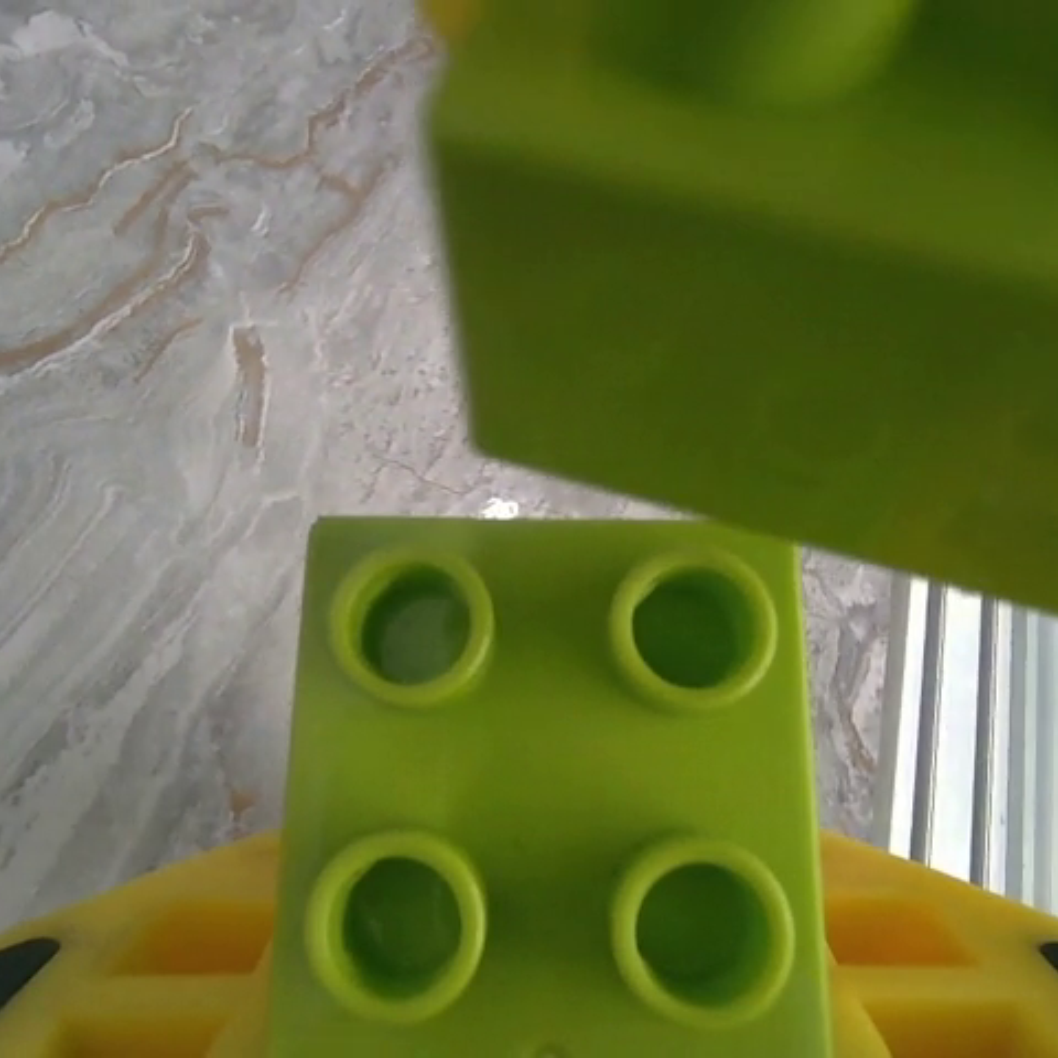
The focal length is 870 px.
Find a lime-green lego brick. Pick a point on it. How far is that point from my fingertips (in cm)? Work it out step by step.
Where the fingertips would meet: pixel (543, 855), depth ≈ 9.3 cm
Lime-green lego brick: pixel (560, 761), depth ≈ 5.3 cm
Forward = object depth - fingertip depth = 5.3 - 9.3 = -4.0 cm
Right of the fingertips ≈ 0.1 cm
Down from the fingertips ≈ -2.1 cm
Straight-line distance = √(forward² + right² + down²) = √((-4.0)² + 0.1² + (-2.1)²) = 4.5 cm
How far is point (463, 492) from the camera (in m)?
0.189
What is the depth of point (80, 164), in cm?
15.8
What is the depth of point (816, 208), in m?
0.027
